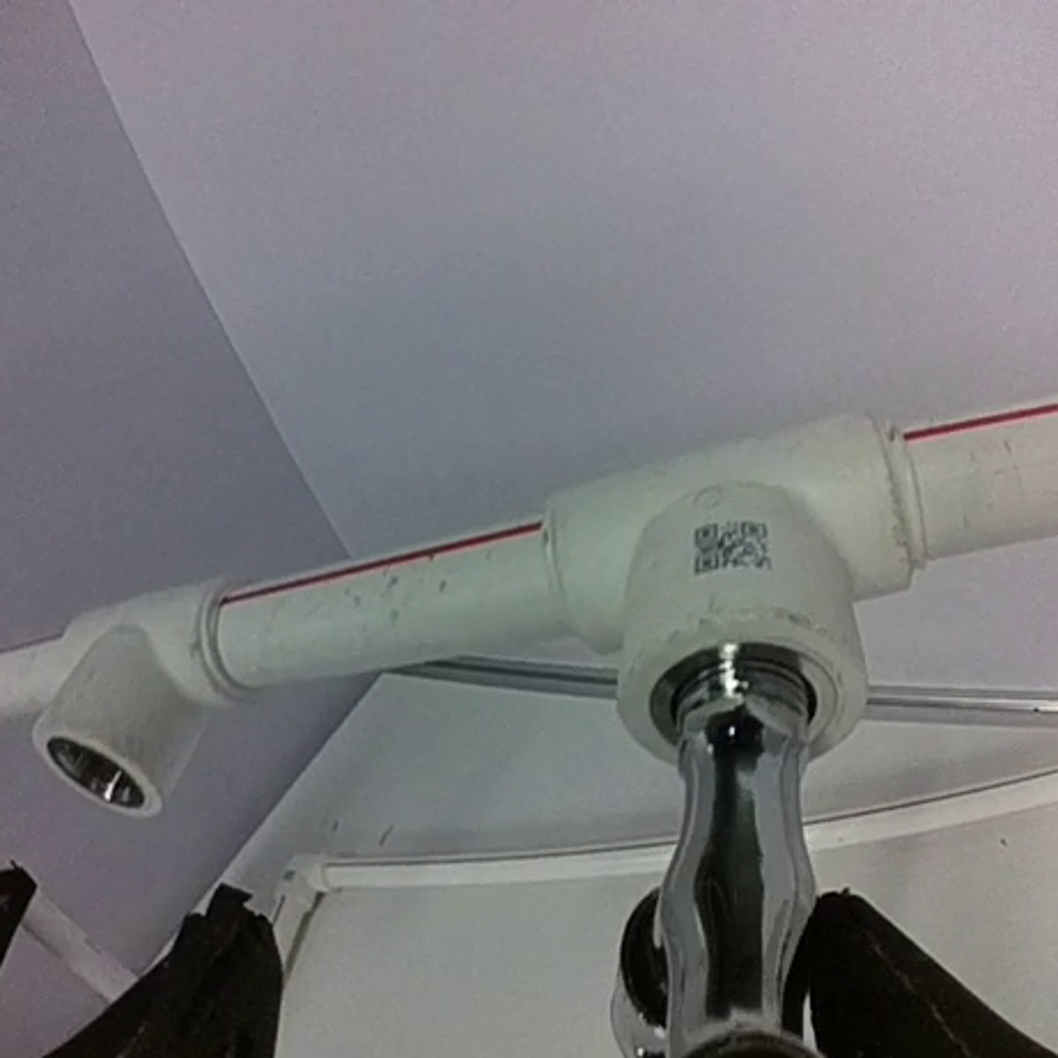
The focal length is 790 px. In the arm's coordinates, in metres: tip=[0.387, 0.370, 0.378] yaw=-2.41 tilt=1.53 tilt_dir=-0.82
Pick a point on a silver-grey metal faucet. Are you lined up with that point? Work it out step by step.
Silver-grey metal faucet: pixel (742, 850)
Spot straight below the gripper: below the picture
Gap right in the picture ≈ 0.028 m
Gap up in the picture ≈ 0.001 m
Picture right, in the arm's axes = (cos(yaw), sin(yaw)) = (cos(-2.41), sin(-2.41)) = (-0.744, -0.668)
Picture up, in the arm's axes = (-sin(yaw), cos(yaw)) = (0.668, -0.744)
Move = gap right × picture right + gap up × picture up = 0.028 × (-0.744, -0.668) + 0.001 × (0.668, -0.744) = (-0.020, -0.019) m
New position = tip + move = (0.387, 0.370) + (-0.020, -0.019) = (0.367, 0.351) m
Length of the move = √((-0.020)² + (-0.019)²) = 0.028 m
Lined up (within 0.02 m)? 0.028 ≥ 0.02, so no
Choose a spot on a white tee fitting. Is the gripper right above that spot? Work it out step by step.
White tee fitting: pixel (726, 561)
Spot straight below the gripper: below the picture
Gap right in the picture ≈ 0.037 m
Gap up in the picture ≈ 0.044 m
Picture right, in the arm's axes = (cos(yaw), sin(yaw)) = (cos(-2.41), sin(-2.41)) = (-0.744, -0.668)
Picture up, in the arm's axes = (-sin(yaw), cos(yaw)) = (0.668, -0.744)
Move = gap right × picture right + gap up × picture up = 0.037 × (-0.744, -0.668) + 0.044 × (0.668, -0.744) = (0.002, -0.057) m
New position = tip + move = (0.387, 0.370) + (0.002, -0.057) = (0.389, 0.313) m
Length of the move = √(0.002² + (-0.057)²) = 0.057 m
Lined up (within 0.02 m)? 0.057 ≥ 0.02, so no
